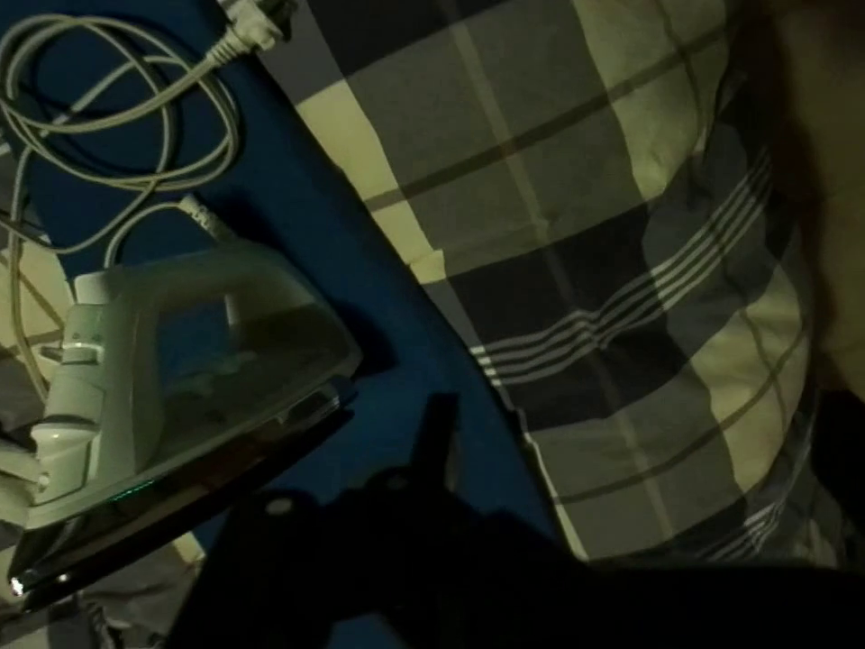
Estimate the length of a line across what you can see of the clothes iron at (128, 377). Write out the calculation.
Physical span ≈ 12.8 cm
Opposite edges: (75, 293), (213, 513)
Span in pixels = sqrt((213 - 75)^2 + (513 - 293)^2) = 260 px
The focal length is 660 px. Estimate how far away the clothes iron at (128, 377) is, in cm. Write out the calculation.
Distance from the camera = focal length * physical span / span in pixels = 660 * 12.8 / 260 = 32.5 cm
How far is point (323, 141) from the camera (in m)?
0.424
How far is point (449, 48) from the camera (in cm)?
37.3
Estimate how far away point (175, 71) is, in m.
0.410
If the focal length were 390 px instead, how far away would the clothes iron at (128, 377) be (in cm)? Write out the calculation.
Distance from the camera = focal length * physical span / span in pixels = 390 * 12.8 / 260 = 19.2 cm
